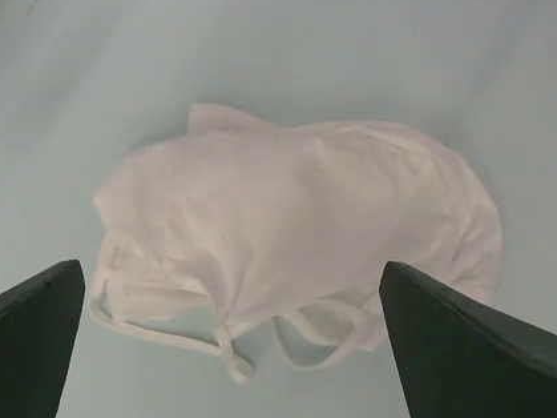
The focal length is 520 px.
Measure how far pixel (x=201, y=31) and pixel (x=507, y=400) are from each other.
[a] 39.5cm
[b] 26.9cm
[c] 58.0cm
a
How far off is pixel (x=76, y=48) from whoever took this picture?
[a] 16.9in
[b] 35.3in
a
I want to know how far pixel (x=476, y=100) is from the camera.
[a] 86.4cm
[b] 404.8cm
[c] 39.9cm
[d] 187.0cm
c
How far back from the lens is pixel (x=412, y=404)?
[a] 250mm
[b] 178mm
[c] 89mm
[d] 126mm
d
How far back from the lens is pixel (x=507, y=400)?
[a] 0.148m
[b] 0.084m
b
